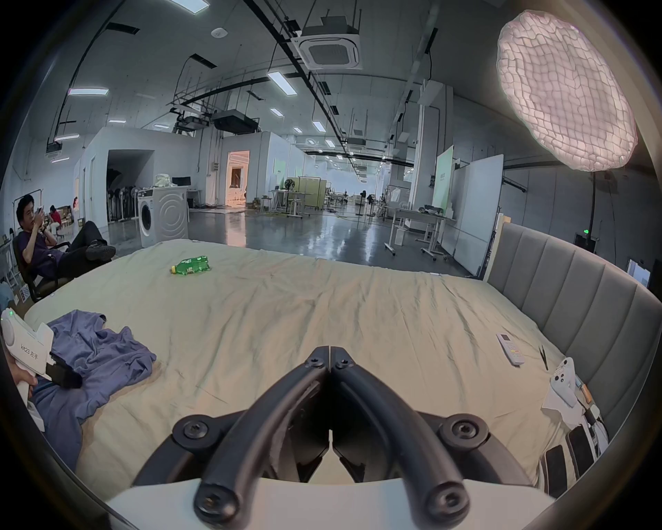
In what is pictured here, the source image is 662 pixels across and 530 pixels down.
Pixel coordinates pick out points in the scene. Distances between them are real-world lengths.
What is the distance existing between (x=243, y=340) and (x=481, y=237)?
2985 millimetres

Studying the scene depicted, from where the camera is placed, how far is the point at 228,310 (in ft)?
1.553

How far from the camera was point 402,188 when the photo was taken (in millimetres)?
6130

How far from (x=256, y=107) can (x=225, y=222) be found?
4.757 m

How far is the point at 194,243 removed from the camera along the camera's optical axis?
980mm

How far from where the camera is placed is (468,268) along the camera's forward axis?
8.135 feet

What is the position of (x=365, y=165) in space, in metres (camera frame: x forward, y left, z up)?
(6.284, -1.194, 3.501)

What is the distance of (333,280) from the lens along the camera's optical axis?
2.421 feet

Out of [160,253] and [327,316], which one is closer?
[327,316]

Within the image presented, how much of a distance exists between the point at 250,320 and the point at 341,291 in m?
0.322

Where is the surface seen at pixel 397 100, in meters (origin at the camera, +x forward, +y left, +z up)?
(4.826, -2.212, 5.547)

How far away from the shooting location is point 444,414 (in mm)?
244

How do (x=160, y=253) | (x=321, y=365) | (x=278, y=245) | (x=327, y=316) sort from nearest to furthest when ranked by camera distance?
1. (x=321, y=365)
2. (x=327, y=316)
3. (x=160, y=253)
4. (x=278, y=245)

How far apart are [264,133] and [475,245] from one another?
7173mm

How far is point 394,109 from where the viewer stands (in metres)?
5.311

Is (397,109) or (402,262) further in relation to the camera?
(397,109)

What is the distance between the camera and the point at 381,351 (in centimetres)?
40.4

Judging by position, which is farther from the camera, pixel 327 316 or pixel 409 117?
pixel 409 117

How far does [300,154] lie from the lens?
6689 millimetres

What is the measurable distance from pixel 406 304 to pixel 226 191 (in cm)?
773.7

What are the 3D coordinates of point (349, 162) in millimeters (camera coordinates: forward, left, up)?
(6309, -636, 3633)

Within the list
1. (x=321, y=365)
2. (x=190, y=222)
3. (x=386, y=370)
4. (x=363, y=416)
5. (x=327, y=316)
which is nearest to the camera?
(x=363, y=416)

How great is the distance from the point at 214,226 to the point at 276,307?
4.191 m
